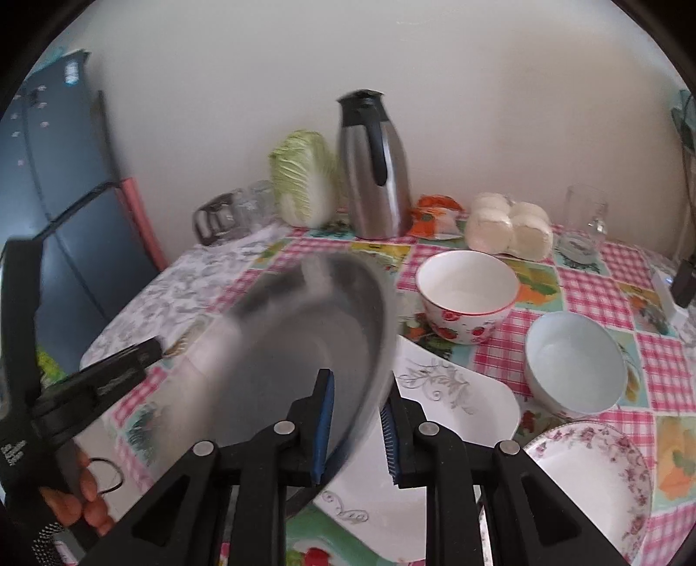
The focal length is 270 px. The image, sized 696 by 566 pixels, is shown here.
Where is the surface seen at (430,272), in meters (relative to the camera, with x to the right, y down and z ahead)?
(0.088, -0.039, 0.293)

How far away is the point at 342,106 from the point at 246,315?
390 millimetres

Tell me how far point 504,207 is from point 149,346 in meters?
0.494

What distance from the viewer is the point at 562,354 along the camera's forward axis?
202mm

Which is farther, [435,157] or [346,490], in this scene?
[435,157]

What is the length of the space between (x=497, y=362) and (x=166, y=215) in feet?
4.815

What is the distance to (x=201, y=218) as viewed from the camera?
0.586 meters

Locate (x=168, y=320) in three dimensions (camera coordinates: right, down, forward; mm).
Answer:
(-346, 25, 418)

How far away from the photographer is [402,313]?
1.071ft

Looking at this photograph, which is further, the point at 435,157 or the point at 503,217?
the point at 435,157

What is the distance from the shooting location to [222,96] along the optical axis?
556 mm

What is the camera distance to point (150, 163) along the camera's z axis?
862mm

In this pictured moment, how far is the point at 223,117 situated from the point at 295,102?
284mm

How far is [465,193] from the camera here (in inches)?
20.64

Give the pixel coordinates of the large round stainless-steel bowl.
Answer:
(304, 344)

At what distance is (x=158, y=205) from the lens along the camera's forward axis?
3.427 feet

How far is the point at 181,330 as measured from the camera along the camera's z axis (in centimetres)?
38.4

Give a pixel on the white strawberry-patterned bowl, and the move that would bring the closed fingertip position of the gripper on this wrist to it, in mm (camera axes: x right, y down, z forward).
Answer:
(468, 296), offset (141, -49, 179)

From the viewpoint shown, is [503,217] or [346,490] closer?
[346,490]
